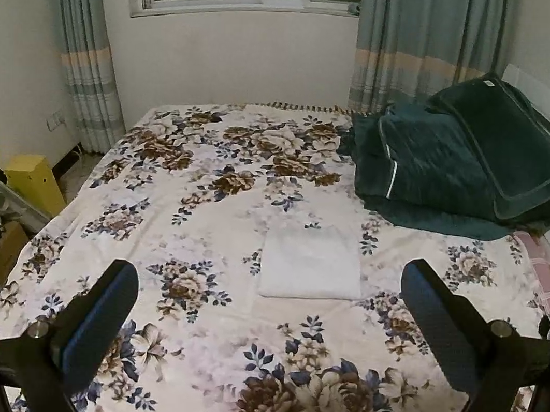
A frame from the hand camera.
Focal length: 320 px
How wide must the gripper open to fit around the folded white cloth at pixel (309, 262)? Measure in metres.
Just about 0.263 metres.
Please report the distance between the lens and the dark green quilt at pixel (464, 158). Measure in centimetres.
Looks like 92.6 centimetres.
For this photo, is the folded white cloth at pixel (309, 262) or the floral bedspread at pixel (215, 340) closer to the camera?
The nearer one is the floral bedspread.
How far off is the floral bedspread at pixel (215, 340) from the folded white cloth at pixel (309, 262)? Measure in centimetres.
roughly 32.4 centimetres
